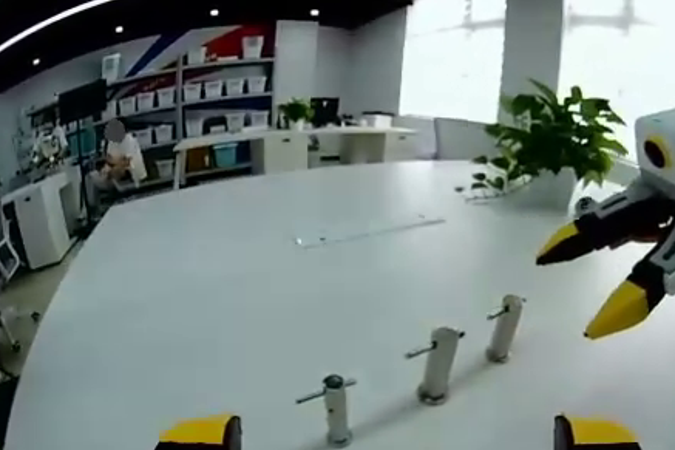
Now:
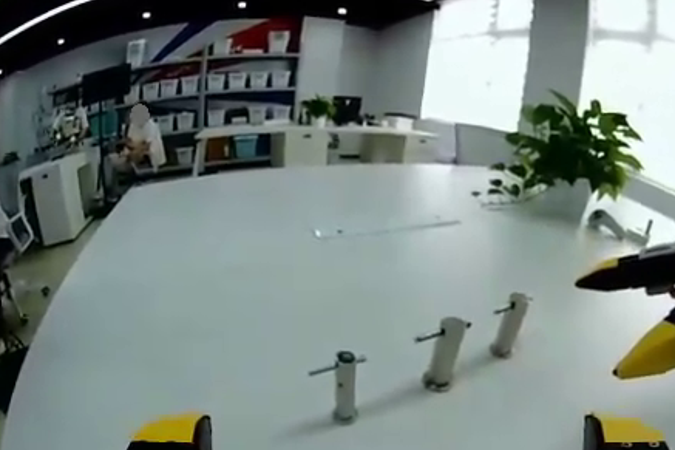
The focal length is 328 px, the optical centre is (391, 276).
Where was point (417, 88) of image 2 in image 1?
[394, 86]
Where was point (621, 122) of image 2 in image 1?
[603, 108]
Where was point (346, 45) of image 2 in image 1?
[321, 47]
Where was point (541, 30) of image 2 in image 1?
[516, 19]
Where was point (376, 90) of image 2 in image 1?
[352, 90]
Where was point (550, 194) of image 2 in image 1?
[535, 184]
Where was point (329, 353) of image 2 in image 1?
[318, 377]
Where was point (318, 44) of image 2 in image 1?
[293, 47]
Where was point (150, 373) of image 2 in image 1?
[138, 404]
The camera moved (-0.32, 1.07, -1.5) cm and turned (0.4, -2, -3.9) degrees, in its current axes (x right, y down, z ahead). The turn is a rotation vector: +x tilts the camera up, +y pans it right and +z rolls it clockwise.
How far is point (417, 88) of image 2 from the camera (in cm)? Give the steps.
Match in image 1: (394, 86)
Lens distortion: too large to triangulate
Estimated depth ≈ 411.4 cm
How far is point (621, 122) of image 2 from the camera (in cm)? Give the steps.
Match in image 1: (603, 108)
Lens distortion: too large to triangulate
Estimated depth ≈ 64.0 cm
